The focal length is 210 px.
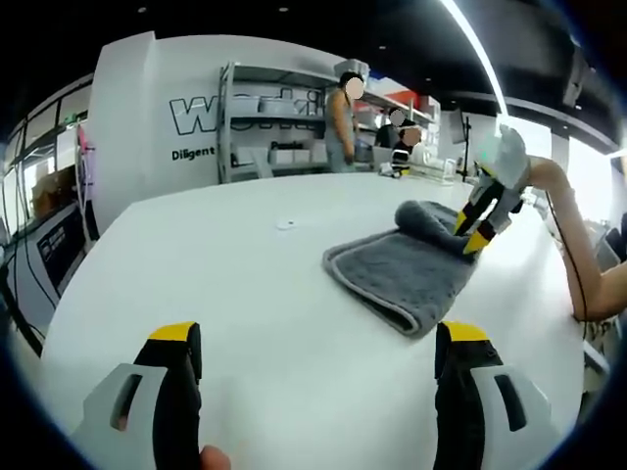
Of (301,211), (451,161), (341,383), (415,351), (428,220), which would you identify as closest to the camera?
(341,383)

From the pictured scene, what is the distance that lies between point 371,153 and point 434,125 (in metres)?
2.62

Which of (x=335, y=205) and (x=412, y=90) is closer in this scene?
(x=335, y=205)

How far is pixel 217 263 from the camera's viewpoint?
26.9 centimetres

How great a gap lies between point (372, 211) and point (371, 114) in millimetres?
2827

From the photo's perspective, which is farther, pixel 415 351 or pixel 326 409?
pixel 415 351

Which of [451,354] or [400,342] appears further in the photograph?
[400,342]

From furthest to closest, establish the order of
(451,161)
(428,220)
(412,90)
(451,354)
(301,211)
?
(412,90)
(451,161)
(301,211)
(428,220)
(451,354)

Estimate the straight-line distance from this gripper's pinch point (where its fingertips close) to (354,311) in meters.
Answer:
0.09

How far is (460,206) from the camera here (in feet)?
2.15

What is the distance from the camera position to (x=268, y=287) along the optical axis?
0.23 meters

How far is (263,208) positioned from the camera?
518mm

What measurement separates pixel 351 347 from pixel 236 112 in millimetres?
2385

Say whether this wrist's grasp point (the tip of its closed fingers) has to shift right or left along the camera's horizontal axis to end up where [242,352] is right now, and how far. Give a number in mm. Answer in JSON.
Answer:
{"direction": "left", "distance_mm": 60}

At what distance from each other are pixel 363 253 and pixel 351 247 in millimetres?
26

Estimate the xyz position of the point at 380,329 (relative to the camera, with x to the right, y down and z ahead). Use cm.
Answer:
(5.9, 8.8, 17.5)

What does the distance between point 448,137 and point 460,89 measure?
58.33 inches

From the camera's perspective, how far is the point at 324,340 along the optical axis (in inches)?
6.48

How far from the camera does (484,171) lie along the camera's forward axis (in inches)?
8.61

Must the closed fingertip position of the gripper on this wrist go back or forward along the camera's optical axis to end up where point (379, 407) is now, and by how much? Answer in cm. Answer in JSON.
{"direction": "back", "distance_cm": 2.2}

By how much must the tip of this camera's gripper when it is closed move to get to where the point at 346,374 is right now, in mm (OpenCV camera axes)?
(25, 55, 8)

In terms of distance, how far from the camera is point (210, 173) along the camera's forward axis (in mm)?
2195

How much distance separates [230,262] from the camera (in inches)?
10.79

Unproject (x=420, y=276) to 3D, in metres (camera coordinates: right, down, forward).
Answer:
(0.131, 0.052, 0.237)

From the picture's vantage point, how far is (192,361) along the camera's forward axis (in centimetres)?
7.1

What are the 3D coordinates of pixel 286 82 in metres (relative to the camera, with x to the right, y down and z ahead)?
(-0.407, -2.035, 2.205)

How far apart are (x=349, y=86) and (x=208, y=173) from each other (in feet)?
6.21
